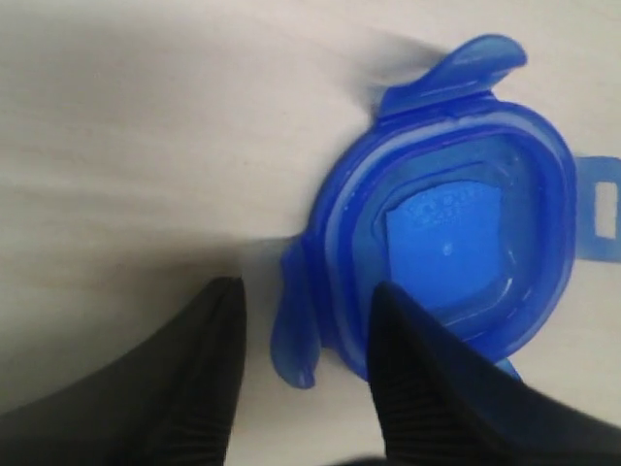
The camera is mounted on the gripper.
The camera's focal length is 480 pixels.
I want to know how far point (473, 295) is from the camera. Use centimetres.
approx. 14.9 centimetres

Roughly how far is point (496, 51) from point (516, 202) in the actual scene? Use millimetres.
approx. 46 millimetres

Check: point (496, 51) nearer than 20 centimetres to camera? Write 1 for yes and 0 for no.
1

